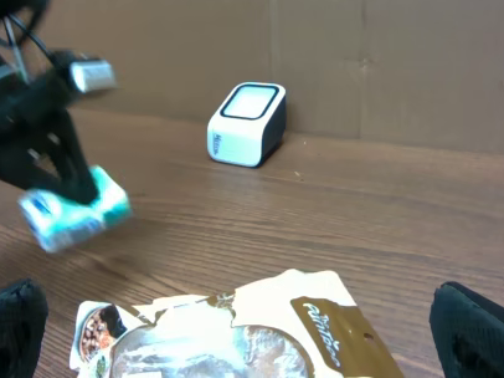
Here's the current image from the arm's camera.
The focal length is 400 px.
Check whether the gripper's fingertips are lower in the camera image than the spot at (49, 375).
no

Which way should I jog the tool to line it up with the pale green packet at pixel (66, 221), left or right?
left

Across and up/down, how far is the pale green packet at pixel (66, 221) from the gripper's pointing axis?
left 13.4 centimetres, down 10.4 centimetres

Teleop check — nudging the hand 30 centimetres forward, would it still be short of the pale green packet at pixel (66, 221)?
no

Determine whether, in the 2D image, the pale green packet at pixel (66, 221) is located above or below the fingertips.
above

